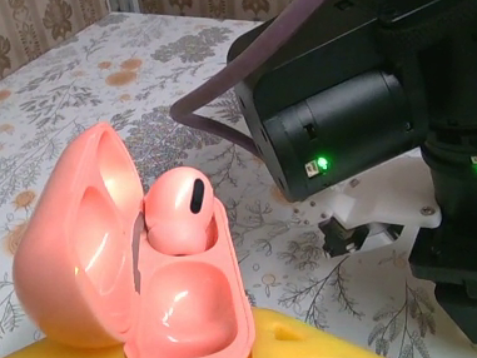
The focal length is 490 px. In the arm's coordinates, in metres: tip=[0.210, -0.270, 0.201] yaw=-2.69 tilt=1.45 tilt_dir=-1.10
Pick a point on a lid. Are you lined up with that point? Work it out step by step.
Lid: pixel (73, 259)
Where the gripper would land if lowered vertically: (188, 335)
Error right in the image ≈ -0.011 m
Error up in the image ≈ -0.012 m, ignoring height (the point only appears above the landing spot because of the viewpoint)
Image right, in the arm's axes = (cos(yaw), sin(yaw)) = (cos(-2.69), sin(-2.69)) = (-0.900, -0.436)
Image up, in the arm's axes = (-sin(yaw), cos(yaw)) = (0.436, -0.900)
Move = error right × image right + error up × image up = -0.011 × (-0.900, -0.436) + (-0.012) × (0.436, -0.900) = (0.005, 0.016) m
New position = tip + move = (0.210, -0.270) + (0.005, 0.016) = (0.215, -0.254) m
Distance to move = √(0.005² + 0.016²) = 0.017 m
Lined up (within 0.02 m)? 0.017 < 0.02, so yes
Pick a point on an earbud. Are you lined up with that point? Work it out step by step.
Earbud: pixel (179, 203)
Where the gripper would land if lowered vertically: (188, 335)
Error right in the image ≈ 0.001 m
Error up in the image ≈ 0.020 m
Image right, in the arm's axes = (cos(yaw), sin(yaw)) = (cos(-2.69), sin(-2.69)) = (-0.900, -0.436)
Image up, in the arm's axes = (-sin(yaw), cos(yaw)) = (0.436, -0.900)
Move = error right × image right + error up × image up = 0.001 × (-0.900, -0.436) + 0.020 × (0.436, -0.900) = (0.008, -0.018) m
New position = tip + move = (0.210, -0.270) + (0.008, -0.018) = (0.218, -0.288) m
Distance to move = √(0.008² + (-0.018)²) = 0.01970 m
Lined up (within 0.02 m)? 0.01970 < 0.02, so yes
